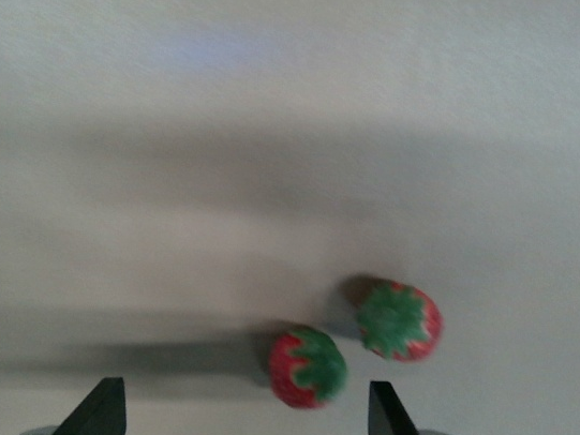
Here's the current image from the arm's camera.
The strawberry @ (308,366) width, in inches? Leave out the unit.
1.2
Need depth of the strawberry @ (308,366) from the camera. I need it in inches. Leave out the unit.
6.2
